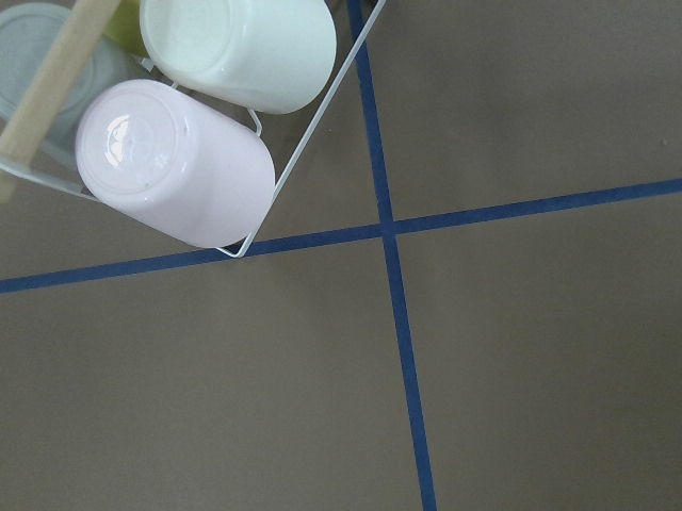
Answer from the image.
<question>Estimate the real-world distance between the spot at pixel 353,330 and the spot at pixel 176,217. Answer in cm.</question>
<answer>18 cm</answer>
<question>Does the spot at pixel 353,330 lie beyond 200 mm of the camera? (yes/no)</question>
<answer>yes</answer>
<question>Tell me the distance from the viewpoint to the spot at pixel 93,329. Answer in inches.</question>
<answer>15 in</answer>
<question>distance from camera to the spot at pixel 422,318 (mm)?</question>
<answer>362 mm</answer>
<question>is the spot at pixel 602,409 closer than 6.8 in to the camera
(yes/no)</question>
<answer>no</answer>
